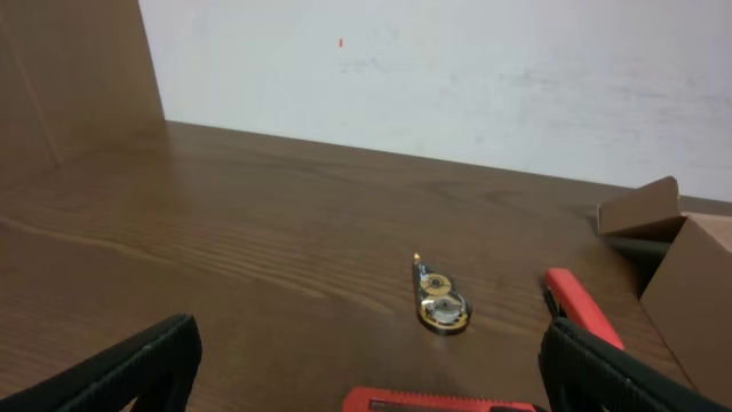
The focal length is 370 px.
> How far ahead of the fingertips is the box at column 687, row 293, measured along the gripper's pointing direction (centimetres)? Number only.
16.5
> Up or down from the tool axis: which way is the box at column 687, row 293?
down
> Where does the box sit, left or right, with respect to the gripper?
right
